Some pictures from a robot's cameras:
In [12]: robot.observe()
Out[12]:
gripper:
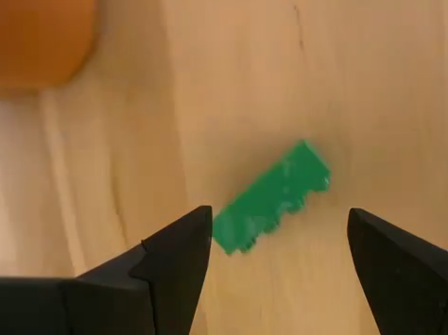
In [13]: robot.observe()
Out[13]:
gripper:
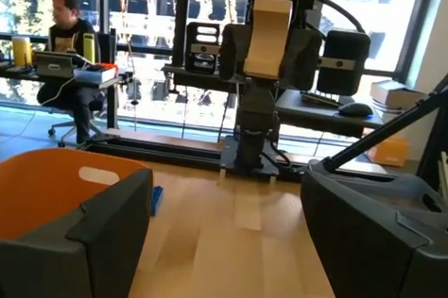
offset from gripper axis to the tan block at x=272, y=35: right by 5.9 cm, up by 4.2 cm
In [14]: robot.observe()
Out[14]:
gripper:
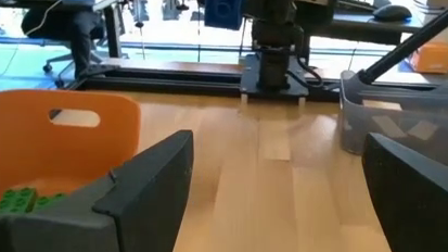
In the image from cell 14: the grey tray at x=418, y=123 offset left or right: right by 21.7 cm
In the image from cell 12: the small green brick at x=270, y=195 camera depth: 15.9 cm
